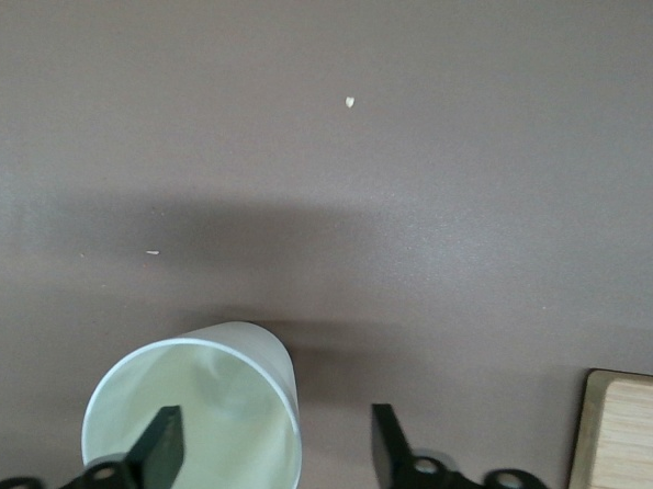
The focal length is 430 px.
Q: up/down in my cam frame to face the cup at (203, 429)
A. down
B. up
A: A
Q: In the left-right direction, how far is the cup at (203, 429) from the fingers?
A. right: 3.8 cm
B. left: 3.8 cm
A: B
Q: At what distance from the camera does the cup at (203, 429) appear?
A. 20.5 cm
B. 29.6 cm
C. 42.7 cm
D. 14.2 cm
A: A
